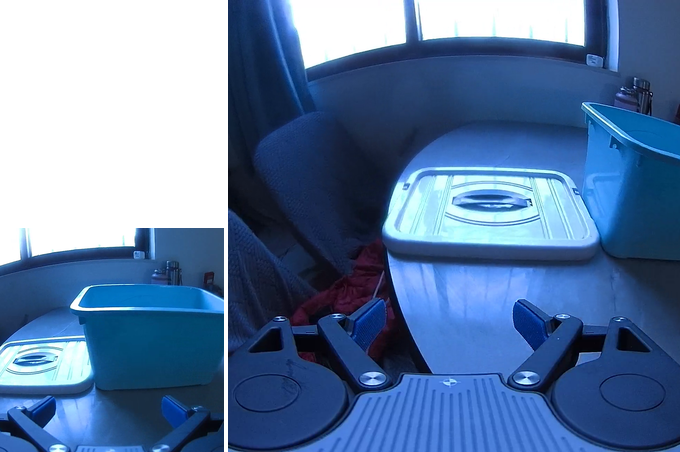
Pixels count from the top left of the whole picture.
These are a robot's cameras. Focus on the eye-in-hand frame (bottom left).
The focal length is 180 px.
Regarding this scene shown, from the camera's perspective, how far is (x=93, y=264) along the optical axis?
0.858 metres

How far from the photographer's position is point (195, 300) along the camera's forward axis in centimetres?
44.3

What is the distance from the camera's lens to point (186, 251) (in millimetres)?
814

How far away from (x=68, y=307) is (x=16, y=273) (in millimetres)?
379

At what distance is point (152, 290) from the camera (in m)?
0.445

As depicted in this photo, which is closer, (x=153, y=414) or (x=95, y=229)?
(x=153, y=414)

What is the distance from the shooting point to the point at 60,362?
0.423 metres

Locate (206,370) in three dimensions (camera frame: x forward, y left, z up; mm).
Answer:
(322, -195, -59)

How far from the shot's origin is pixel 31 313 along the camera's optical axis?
0.955 m

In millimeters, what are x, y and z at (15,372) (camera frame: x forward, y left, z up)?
(388, 240, -77)

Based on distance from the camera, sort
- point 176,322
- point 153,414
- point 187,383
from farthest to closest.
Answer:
point 187,383
point 153,414
point 176,322

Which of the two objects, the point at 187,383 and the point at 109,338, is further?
the point at 187,383

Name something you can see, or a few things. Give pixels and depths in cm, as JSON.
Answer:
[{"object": "teal plastic bin", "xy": [154, 336], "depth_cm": 27.7}]

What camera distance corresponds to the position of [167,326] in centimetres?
26.5

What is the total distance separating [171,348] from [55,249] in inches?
39.69

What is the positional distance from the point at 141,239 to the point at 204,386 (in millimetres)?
902

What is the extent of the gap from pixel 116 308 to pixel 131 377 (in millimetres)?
142

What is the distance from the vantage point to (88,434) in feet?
0.841
